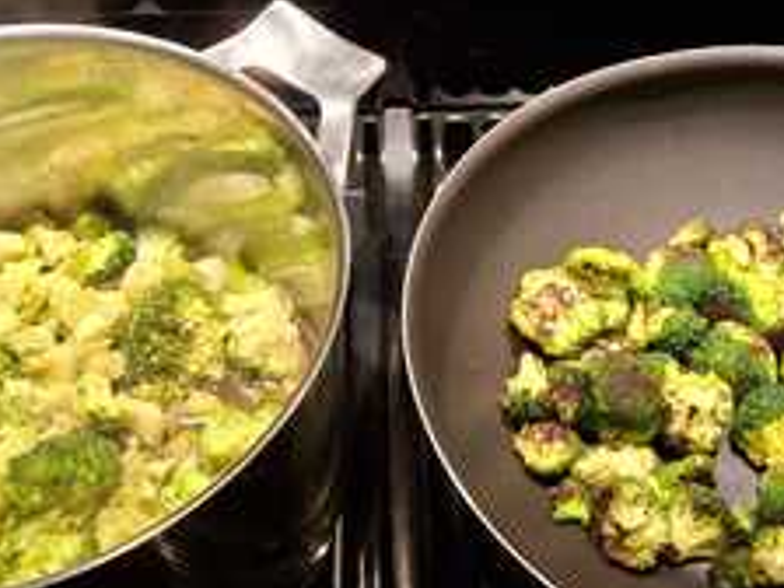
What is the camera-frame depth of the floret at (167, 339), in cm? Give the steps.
Edge pixels: (167, 282), (167, 382)
Actual span across the line of sight ≈ 3.9 cm
Apparent span = 382 - 282 = 100 px
Focal length ≈ 1200 px
Depth = focal length · actual span / apparent span = 1200 · 3.9 / 100 = 46.8 cm
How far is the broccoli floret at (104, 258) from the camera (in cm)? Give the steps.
Edge pixels: (76, 258), (133, 258)
Actual span across the line of sight ≈ 2.3 cm
Apparent span = 133 - 76 = 57 px
Depth = focal length · actual span / apparent span = 1200 · 2.3 / 57 = 48.4 cm
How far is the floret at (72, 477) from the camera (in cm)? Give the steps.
Edge pixels: (7, 471), (123, 471)
Actual span across the line of sight ≈ 4.1 cm
Apparent span = 123 - 7 = 116 px
Depth = focal length · actual span / apparent span = 1200 · 4.1 / 116 = 42.4 cm
